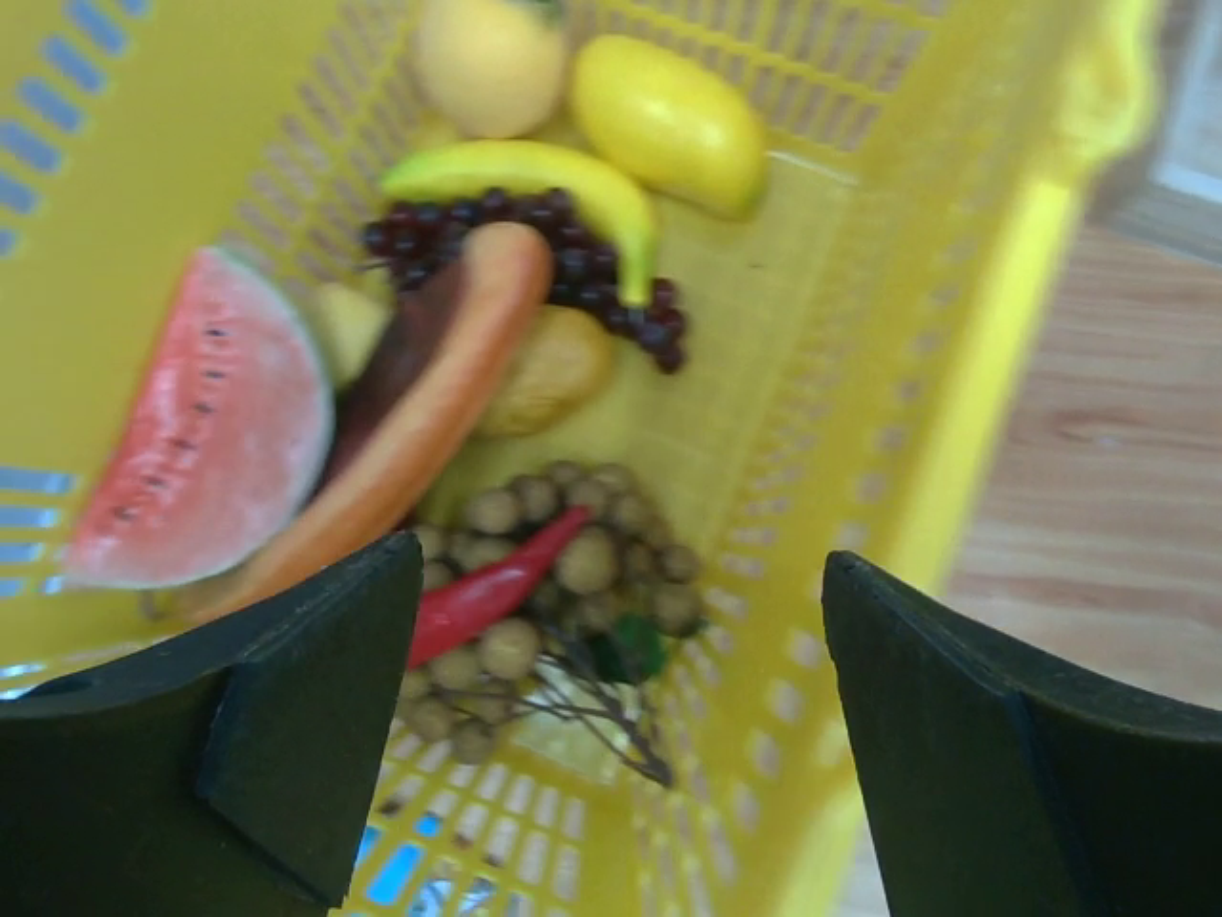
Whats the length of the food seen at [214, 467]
138 mm
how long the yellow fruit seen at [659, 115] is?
113 mm
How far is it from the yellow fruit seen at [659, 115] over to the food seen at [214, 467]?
275 mm
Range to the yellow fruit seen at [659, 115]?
384 mm
